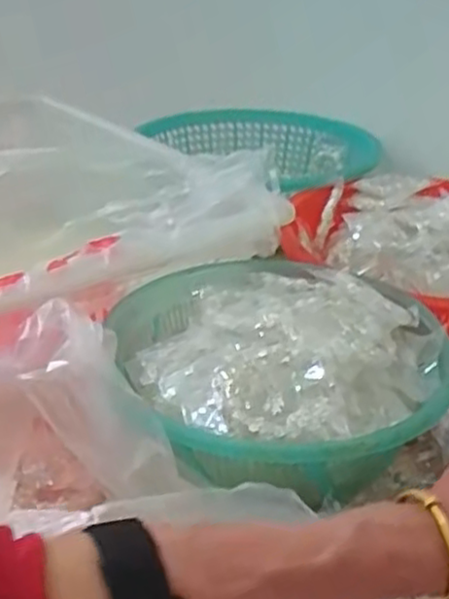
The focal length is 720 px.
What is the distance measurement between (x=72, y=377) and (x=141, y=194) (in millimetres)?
335

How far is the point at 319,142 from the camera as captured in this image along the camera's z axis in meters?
1.002

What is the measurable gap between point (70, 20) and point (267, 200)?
0.297 meters

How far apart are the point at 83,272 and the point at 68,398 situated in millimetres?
133

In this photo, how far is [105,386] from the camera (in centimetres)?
39.1

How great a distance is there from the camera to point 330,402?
1.341 ft

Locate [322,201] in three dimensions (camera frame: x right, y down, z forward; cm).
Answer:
(9.6, -9.6, 70.5)

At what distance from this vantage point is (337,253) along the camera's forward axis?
0.683 metres

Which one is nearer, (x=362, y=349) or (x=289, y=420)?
(x=289, y=420)

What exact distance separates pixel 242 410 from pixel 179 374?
0.049m

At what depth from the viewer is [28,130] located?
861 mm

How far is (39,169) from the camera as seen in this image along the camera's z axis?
617 millimetres

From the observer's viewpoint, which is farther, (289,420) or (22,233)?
(22,233)

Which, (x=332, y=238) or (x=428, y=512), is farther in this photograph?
(x=332, y=238)

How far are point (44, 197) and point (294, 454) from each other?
14.93 inches

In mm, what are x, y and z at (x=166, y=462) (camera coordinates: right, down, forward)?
(-31, 86, 376)

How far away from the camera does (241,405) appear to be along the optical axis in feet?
1.362

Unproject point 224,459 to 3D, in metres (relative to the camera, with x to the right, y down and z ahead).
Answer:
(0.000, 0.091, 0.403)

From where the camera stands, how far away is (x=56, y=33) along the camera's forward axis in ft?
1.089

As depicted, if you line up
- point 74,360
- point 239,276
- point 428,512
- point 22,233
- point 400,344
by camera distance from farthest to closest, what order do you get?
point 22,233, point 239,276, point 400,344, point 74,360, point 428,512

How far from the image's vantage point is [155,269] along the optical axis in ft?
1.717

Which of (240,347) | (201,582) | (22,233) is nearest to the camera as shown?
(201,582)
